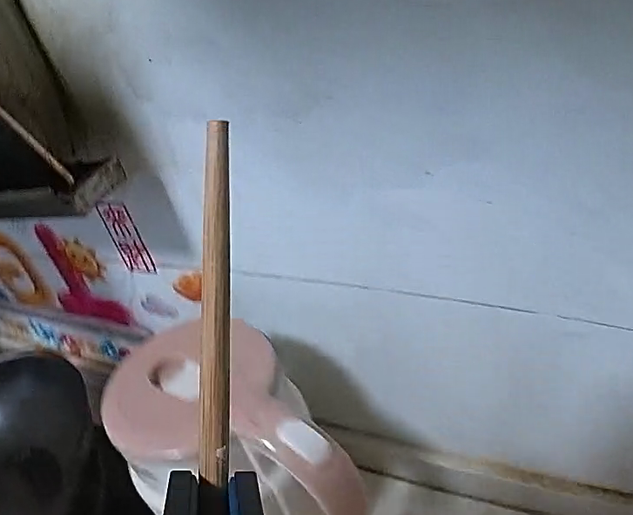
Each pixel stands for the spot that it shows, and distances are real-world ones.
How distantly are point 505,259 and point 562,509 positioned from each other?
0.270 metres

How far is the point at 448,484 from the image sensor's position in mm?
474

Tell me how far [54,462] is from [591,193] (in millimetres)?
584

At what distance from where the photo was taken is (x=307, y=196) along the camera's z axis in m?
0.358

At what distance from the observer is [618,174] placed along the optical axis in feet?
0.840

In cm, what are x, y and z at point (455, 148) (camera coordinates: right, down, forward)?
(7.9, -6.2, 29.2)

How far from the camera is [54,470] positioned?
0.517m

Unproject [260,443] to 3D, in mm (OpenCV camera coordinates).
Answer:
(-31, 109, 300)

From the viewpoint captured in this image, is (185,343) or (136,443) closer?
(136,443)

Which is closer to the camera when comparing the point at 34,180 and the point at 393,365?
the point at 34,180

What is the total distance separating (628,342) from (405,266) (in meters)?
0.162

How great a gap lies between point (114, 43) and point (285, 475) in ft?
1.041

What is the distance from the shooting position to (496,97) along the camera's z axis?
0.263 meters

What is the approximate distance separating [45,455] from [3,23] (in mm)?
472

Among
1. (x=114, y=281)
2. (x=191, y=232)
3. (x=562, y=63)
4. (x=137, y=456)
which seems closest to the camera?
(x=562, y=63)

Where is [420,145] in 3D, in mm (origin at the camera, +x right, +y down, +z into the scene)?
(61, -64, 300)

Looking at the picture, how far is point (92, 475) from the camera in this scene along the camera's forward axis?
459mm

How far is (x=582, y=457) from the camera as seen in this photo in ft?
1.277

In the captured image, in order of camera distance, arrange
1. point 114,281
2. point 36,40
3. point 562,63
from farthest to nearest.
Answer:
point 114,281, point 36,40, point 562,63

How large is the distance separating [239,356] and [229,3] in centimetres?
22.7

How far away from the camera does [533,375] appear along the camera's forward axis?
14.40 inches

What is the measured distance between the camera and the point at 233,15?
0.291 m

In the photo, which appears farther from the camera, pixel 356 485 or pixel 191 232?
pixel 191 232
